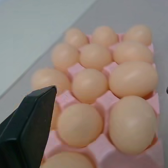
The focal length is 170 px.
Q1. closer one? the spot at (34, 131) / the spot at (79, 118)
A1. the spot at (34, 131)

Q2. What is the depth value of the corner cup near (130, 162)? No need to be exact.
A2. 5 inches

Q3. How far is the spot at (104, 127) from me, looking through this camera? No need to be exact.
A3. 6 inches

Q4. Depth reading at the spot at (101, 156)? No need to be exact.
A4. 5 inches

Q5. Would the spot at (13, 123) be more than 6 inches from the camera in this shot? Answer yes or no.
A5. no

